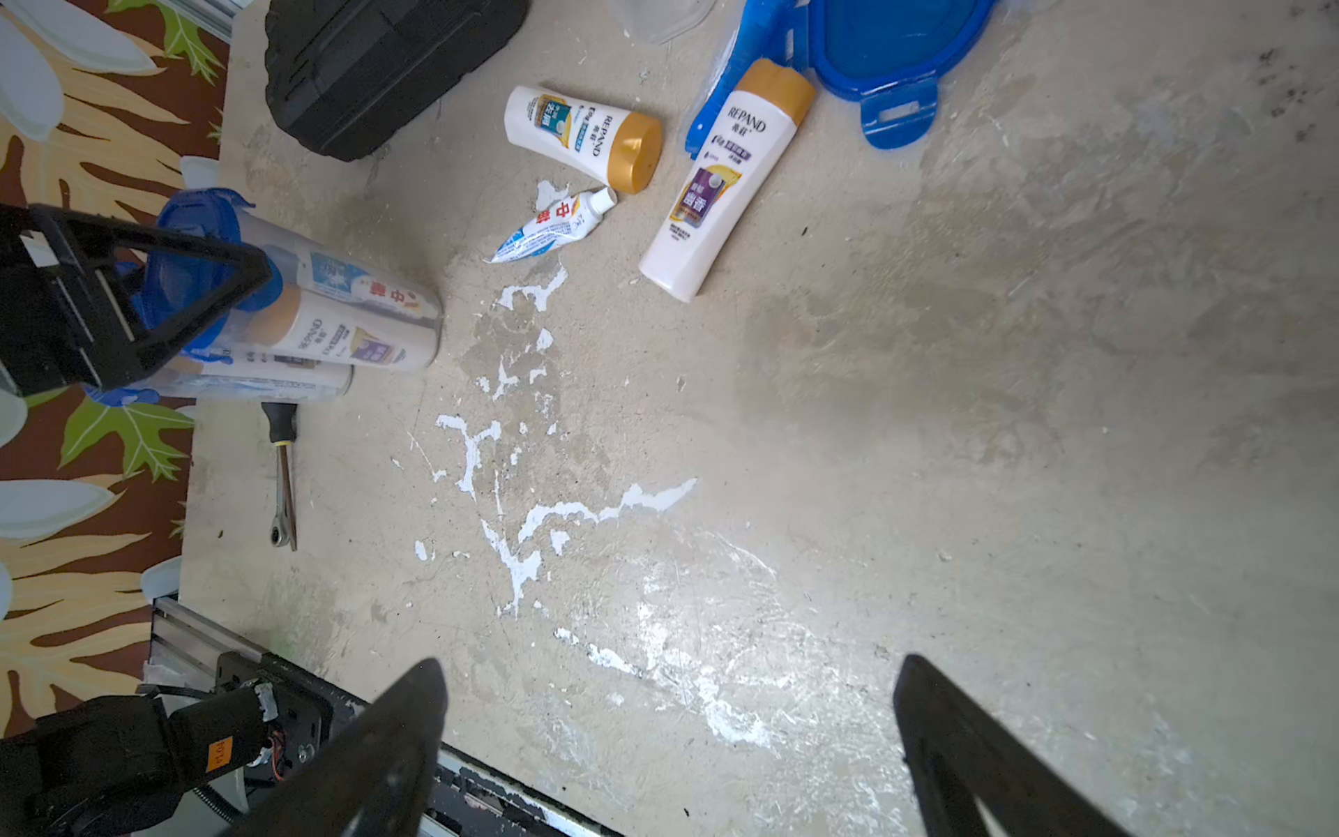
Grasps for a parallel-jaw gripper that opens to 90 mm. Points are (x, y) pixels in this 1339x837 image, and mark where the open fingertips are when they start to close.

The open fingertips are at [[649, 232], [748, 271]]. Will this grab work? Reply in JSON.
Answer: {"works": true}

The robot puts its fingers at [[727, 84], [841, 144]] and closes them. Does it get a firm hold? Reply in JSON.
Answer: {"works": false, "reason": "off_balance"}

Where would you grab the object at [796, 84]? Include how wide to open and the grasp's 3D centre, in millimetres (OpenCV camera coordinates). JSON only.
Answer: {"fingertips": [[675, 168], [776, 236]], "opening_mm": 79, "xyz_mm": [32, -114, 266]}

